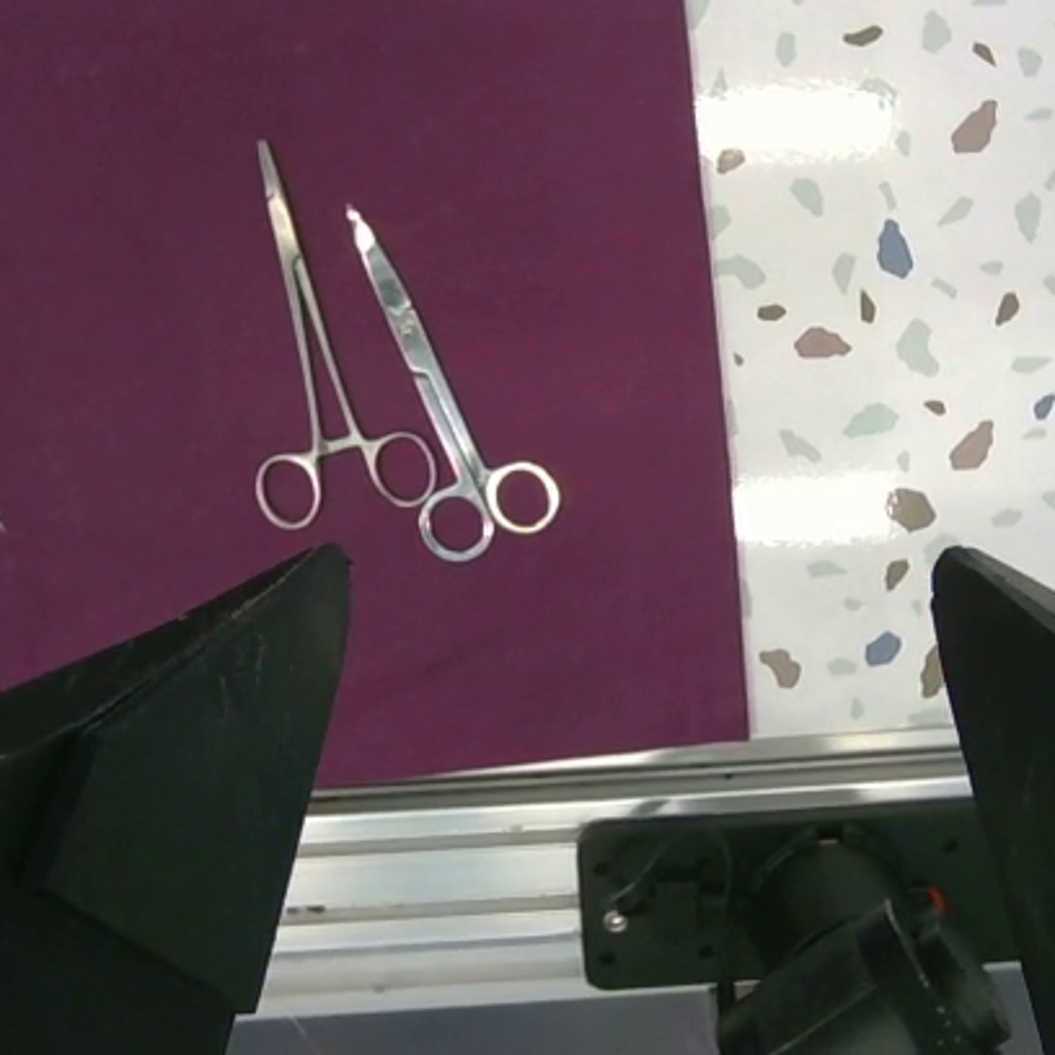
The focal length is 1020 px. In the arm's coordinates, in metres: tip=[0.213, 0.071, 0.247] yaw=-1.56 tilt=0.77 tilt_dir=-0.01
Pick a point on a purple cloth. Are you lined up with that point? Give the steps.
Purple cloth: pixel (68, 9)
Where the gripper would land if lowered vertically: (629, 428)
Gap right in the picture ≈ -0.197 m
Gap up in the picture ≈ 0.149 m
Picture right, in the arm's axes = (cos(yaw), sin(yaw)) = (cos(-1.56), sin(-1.56)) = (0.011, -1.000)
Picture up, in the arm's axes = (-sin(yaw), cos(yaw)) = (1.000, 0.011)
Move = gap right × picture right + gap up × picture up = -0.197 × (0.011, -1.000) + 0.149 × (1.000, 0.011) = (0.147, 0.199) m
New position = tip + move = (0.213, 0.071) + (0.147, 0.199) = (0.360, 0.270) m
Length of the move = √(0.147² + 0.199²) = 0.247 m
Lined up (within 0.02 m)? 0.247 ≥ 0.02, so no
